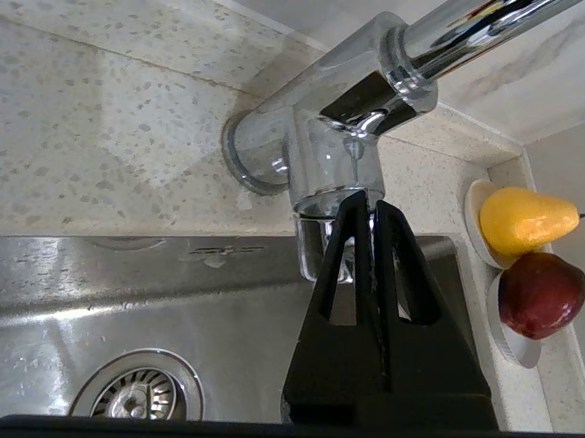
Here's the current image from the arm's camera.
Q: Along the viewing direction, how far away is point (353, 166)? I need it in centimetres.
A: around 19.2 centimetres
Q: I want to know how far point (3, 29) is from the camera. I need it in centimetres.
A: around 18.8 centimetres
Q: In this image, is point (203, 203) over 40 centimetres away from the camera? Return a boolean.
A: false
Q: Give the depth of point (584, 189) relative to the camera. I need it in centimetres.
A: around 43.7 centimetres
